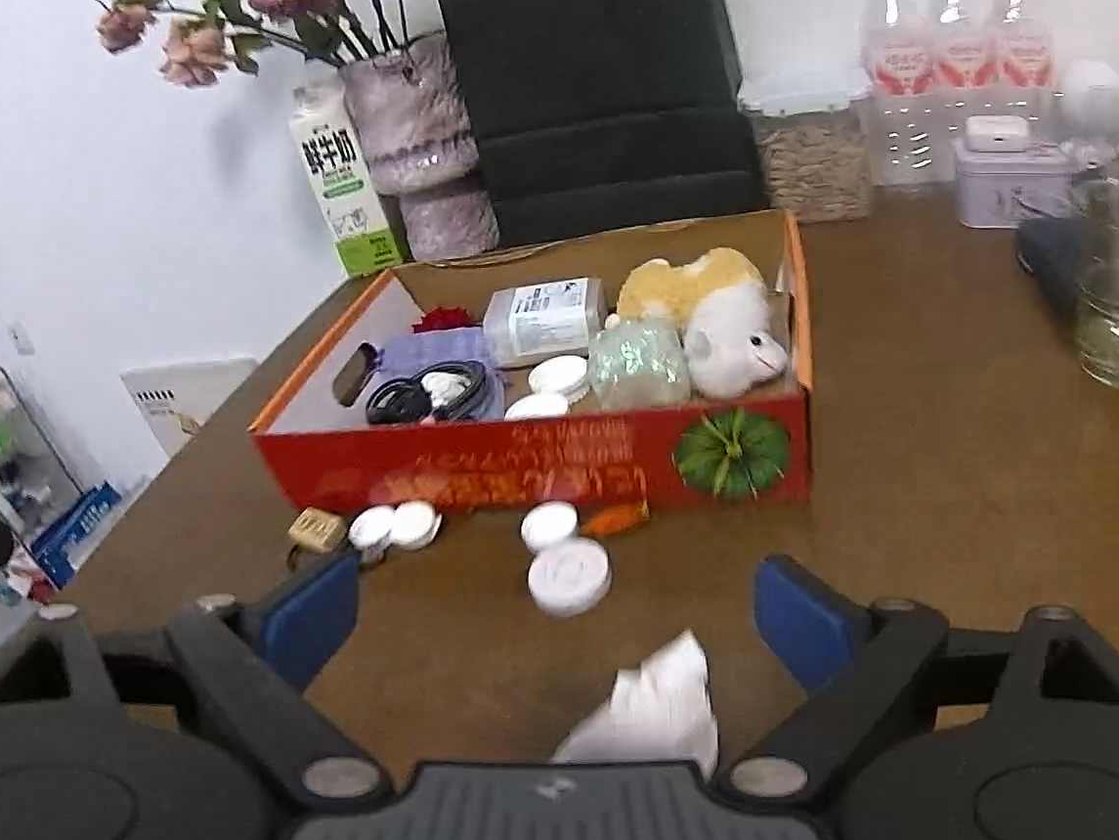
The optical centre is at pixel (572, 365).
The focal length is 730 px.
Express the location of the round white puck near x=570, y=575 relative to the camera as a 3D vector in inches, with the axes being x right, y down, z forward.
(0.2, 3.5, 13.7)
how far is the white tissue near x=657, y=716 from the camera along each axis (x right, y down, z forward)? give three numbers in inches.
(1.4, 4.7, 9.7)
